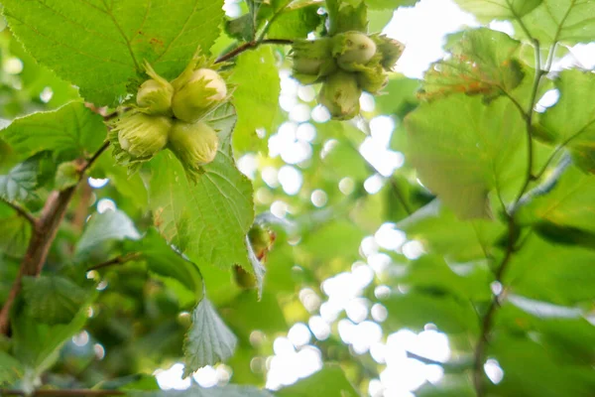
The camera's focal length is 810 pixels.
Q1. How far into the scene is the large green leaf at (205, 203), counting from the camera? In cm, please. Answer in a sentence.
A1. Measured from the camera, the large green leaf at (205, 203) is 31.0 cm away.

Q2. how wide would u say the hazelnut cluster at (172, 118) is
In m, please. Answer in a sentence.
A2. The real width of the hazelnut cluster at (172, 118) is roughly 0.047 m.

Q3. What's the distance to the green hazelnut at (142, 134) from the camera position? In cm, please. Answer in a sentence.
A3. The green hazelnut at (142, 134) sits 27.8 cm from the camera.

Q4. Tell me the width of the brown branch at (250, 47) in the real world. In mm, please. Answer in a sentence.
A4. From the image, the width of the brown branch at (250, 47) is estimated at 3 mm.

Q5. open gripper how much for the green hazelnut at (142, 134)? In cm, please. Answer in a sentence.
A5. The true width of the green hazelnut at (142, 134) is 1.9 cm.

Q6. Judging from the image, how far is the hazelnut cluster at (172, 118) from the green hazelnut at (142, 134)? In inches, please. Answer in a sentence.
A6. The 3D distance between the hazelnut cluster at (172, 118) and the green hazelnut at (142, 134) comes to 0.6 in.

